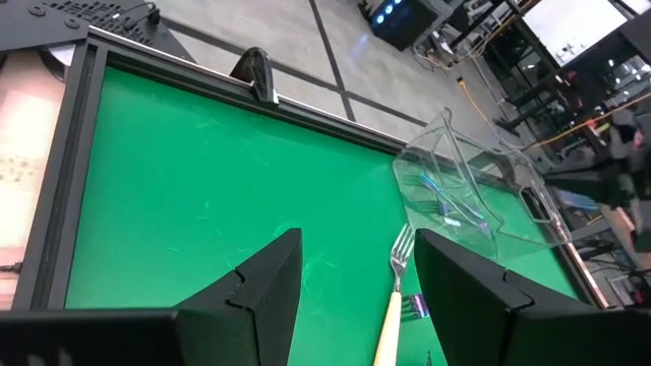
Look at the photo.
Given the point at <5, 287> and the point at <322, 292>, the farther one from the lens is the point at <322, 292>.
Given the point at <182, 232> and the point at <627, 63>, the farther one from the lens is the point at <627, 63>.
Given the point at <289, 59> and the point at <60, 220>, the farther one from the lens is the point at <289, 59>.
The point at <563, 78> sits 352.9cm from the camera.
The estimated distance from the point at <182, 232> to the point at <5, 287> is 9.5cm.
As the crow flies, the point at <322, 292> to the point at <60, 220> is 19.7cm.
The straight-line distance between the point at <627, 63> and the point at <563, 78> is 66.7cm.
